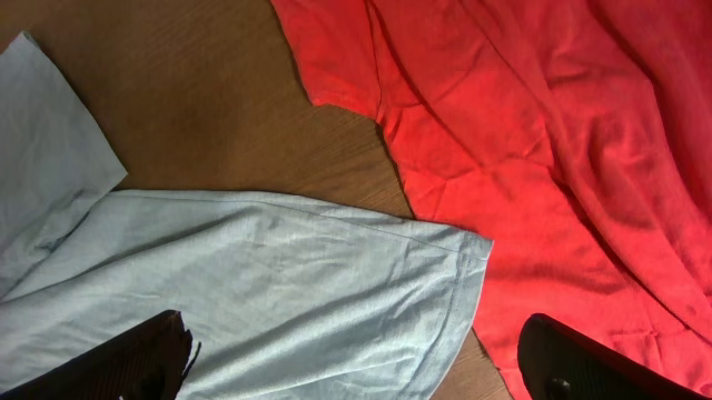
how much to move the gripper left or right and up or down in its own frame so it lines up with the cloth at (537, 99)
14.5 cm to the right, 2.5 cm up
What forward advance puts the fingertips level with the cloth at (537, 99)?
Approx. 22.1 cm
